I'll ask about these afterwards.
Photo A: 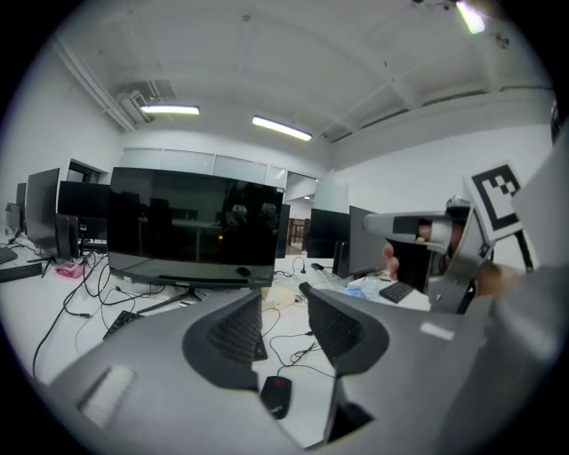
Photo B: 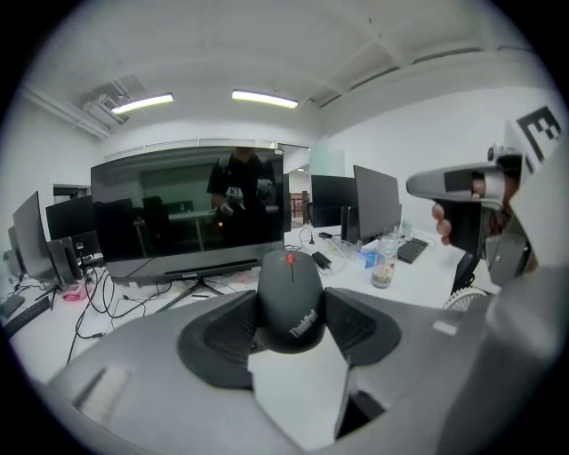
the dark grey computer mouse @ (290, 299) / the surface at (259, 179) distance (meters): 0.34
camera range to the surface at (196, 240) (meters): 0.32
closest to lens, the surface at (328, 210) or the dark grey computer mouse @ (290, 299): dark grey computer mouse @ (290, 299)
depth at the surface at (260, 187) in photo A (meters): 0.41
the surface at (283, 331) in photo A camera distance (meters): 0.35
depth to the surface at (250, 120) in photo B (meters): 2.36
